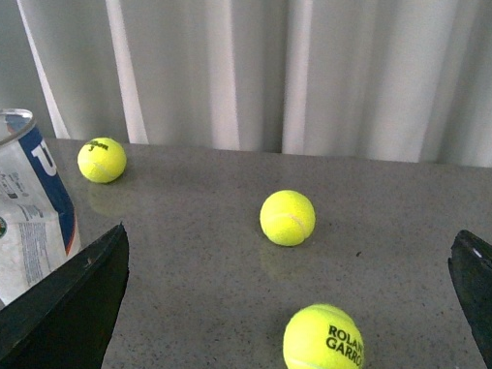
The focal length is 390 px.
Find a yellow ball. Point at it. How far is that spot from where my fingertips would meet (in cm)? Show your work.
Where the fingertips would meet: pixel (281, 238), depth ~ 10.0 cm
Yellow ball: pixel (322, 340), depth ~ 30.3 cm
Ahead = object depth - fingertip depth = 30.3 - 10.0 = 20.3 cm
Right of the fingertips ~ 4.9 cm
Down from the fingertips ~ 12.6 cm
Straight-line distance = sqrt(ahead**2 + right**2 + down**2) = sqrt(20.3**2 + 4.9**2 + 12.6**2) = 24.4 cm
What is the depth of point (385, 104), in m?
0.625
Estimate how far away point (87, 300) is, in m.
0.079
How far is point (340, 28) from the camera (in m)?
0.566
